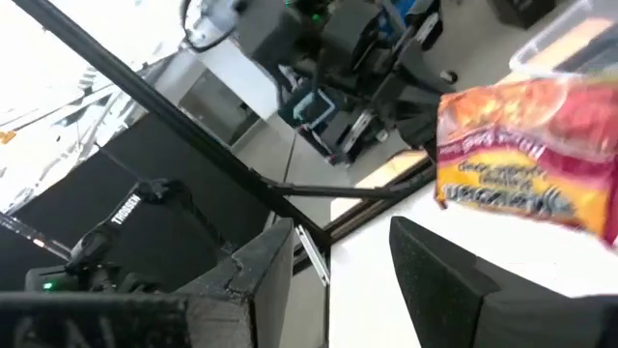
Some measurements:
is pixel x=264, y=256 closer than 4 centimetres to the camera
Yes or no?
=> No.
